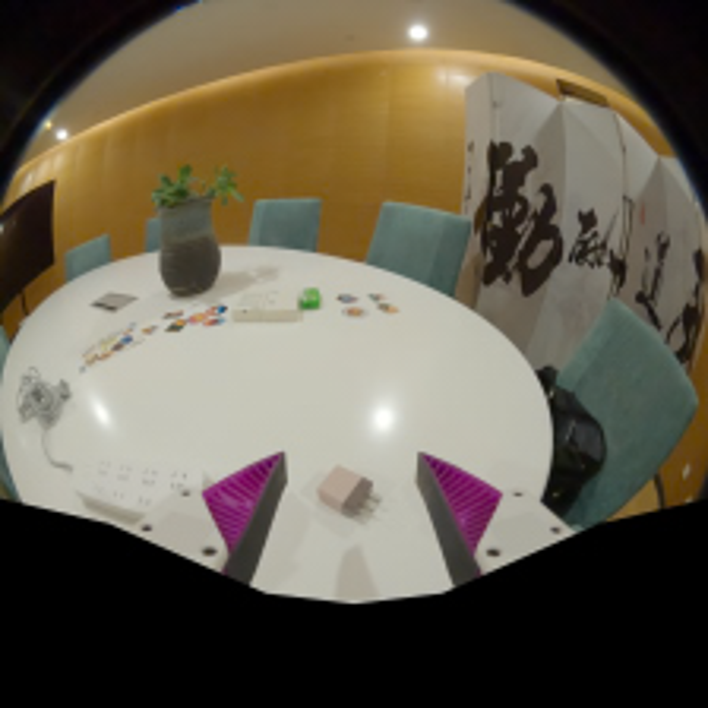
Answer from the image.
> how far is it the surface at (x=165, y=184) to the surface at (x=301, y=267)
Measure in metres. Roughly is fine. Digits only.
0.56
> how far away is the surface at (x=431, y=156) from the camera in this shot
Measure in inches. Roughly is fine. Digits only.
72
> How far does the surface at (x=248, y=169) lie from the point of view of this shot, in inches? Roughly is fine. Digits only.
89
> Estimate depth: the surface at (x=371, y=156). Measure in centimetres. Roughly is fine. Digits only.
204
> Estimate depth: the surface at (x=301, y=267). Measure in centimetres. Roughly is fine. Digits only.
92
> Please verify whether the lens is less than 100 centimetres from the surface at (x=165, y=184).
yes
